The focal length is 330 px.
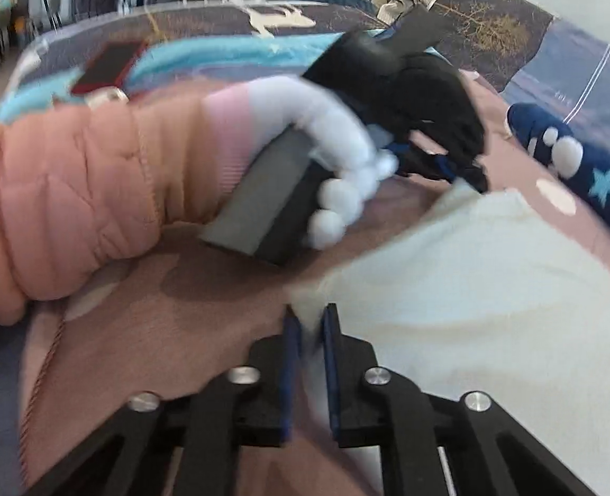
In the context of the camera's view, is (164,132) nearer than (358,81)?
Yes

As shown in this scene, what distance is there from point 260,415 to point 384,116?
6.33 inches

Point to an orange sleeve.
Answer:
(17, 212)

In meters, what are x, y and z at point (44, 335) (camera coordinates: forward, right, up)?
(0.119, -0.130, -0.046)

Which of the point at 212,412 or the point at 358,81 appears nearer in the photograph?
the point at 212,412

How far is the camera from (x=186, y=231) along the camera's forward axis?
0.610 feet

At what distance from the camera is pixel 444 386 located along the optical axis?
13.8 centimetres

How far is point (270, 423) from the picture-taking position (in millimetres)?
68

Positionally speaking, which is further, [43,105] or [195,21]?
[195,21]

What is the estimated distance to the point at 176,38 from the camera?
43.9cm

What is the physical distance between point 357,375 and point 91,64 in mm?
523

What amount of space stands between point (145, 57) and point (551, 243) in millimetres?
550

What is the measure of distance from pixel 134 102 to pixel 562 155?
585 mm

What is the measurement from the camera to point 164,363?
0.130 m

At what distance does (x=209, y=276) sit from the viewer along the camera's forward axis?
0.550 feet

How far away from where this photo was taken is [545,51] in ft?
2.418

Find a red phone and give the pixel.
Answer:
(110, 66)

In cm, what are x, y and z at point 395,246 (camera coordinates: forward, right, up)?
(19.5, 5.6, 0.0)

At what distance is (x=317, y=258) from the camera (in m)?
0.188
